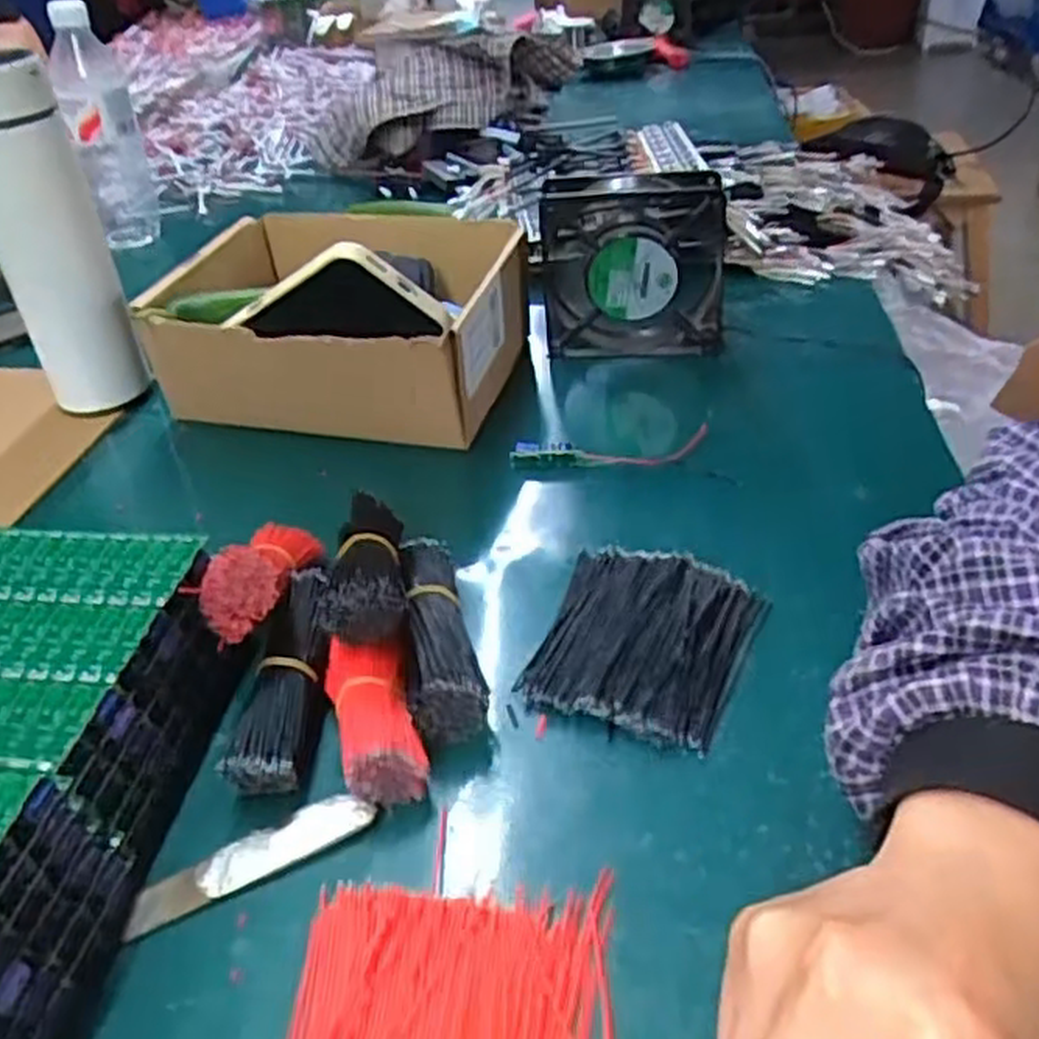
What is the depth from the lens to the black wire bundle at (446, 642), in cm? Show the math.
Edge pixels: (414, 539), (458, 743)
True size across the view ≈ 9.5 cm
Size in pixels = √((458 − 414)² + (743 − 539)²) = 209 px
Focal length ≈ 900 px
Depth = focal length × true size / size in pixels = 900 × 9.5 / 209 = 40.9 cm
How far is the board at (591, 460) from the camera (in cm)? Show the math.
Edge pixels: (510, 463), (703, 441)
True size across the view ≈ 11.5 cm
Size in pixels = √((703 − 510)² + (463 − 441)²) = 194 px
Depth = focal length × true size / size in pixels = 900 × 11.5 / 194 = 53.4 cm
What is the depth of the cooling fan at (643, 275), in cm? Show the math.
Edge pixels: (632, 173), (632, 357)
True size across the view ≈ 12.5 cm
Size in pixels = 357 − 173 = 184 px
Depth = focal length × true size / size in pixels = 900 × 12.5 / 184 = 61.1 cm
